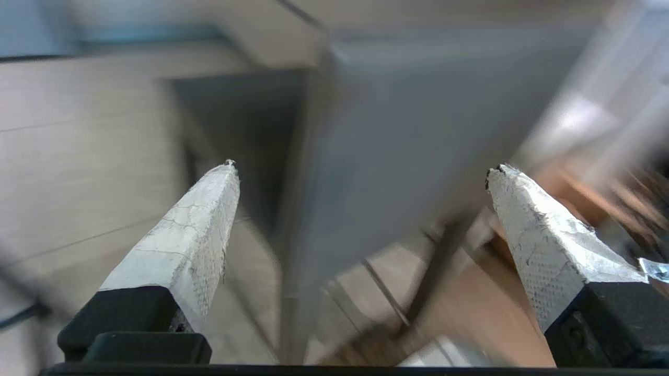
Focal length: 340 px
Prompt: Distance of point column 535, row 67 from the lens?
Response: 316 millimetres

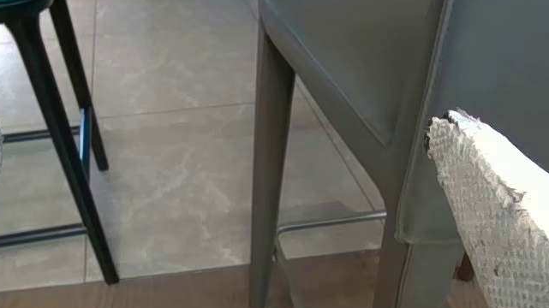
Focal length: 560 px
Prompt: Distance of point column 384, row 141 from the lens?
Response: 397 millimetres

